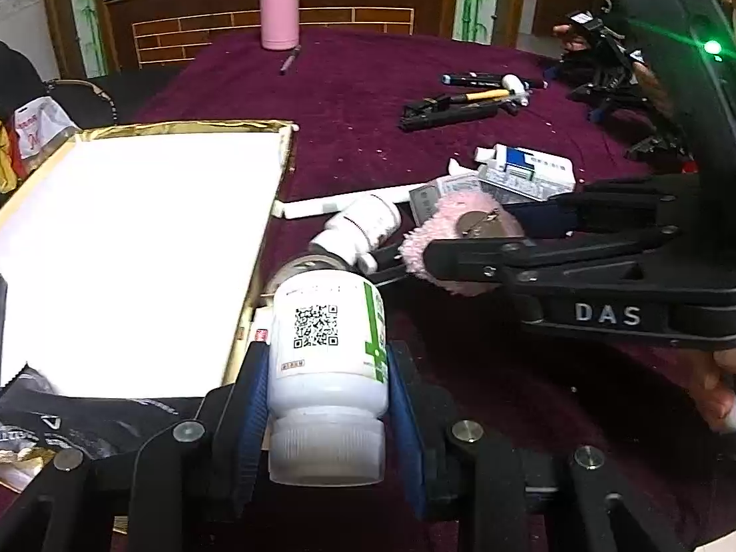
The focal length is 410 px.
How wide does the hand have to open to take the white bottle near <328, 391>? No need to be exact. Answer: 3 centimetres.
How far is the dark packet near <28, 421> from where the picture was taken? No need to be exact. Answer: 13 centimetres.
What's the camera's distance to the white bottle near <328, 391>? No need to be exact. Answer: 10 centimetres.
